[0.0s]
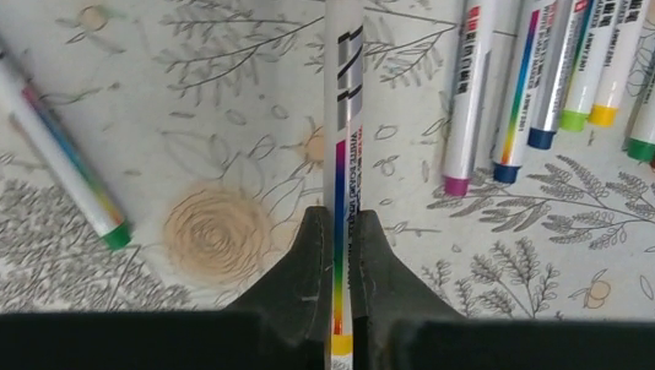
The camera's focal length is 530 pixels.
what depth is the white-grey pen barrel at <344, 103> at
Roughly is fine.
12 centimeters.

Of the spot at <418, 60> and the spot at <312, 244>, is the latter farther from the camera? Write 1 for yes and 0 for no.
0

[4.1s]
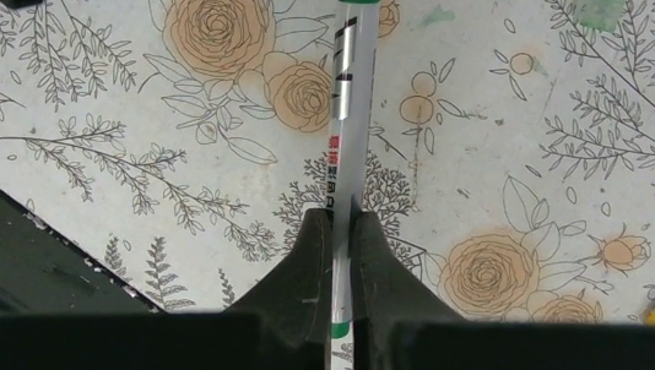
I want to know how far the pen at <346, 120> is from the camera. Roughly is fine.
13 centimeters.

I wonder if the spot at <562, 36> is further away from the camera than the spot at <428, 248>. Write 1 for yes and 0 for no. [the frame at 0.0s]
0

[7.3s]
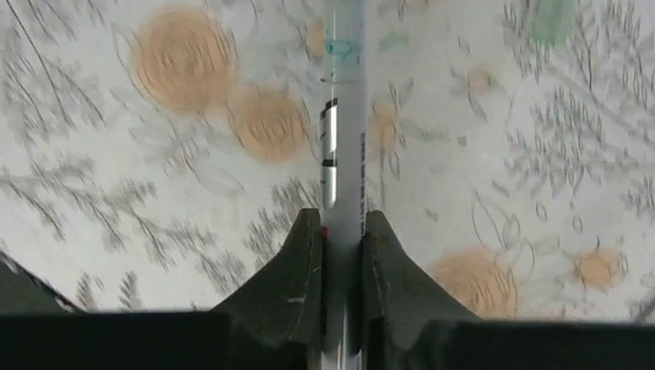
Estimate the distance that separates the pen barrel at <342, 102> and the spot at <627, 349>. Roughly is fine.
10 centimeters.

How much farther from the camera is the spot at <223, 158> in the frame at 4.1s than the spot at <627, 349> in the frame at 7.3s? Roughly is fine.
18 centimeters.

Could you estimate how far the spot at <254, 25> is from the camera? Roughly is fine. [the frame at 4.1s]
19 centimeters.

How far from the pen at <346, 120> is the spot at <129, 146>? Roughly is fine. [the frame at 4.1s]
12 centimeters.

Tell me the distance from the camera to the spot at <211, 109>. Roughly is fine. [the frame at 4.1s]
21 centimeters.

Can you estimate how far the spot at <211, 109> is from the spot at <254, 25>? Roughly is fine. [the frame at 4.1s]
4 centimeters.

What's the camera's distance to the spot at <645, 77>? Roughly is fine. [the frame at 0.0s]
20 centimeters.

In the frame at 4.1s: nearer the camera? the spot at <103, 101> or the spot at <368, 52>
The spot at <368, 52>.

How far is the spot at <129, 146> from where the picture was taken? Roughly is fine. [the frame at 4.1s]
21 centimeters.

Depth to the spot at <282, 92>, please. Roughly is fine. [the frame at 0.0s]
19 centimeters.

